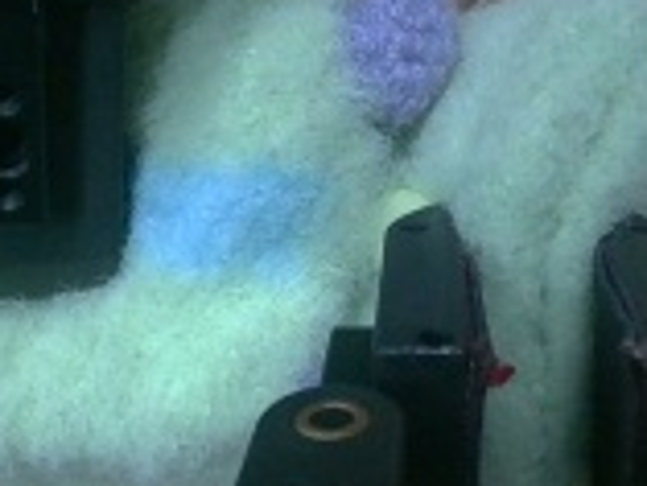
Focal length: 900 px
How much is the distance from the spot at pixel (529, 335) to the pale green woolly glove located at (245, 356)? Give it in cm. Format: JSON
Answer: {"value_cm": 3.1}
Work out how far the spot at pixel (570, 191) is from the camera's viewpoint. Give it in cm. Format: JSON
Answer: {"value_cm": 9.4}
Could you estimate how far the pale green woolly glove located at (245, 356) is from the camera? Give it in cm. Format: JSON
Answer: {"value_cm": 9.9}
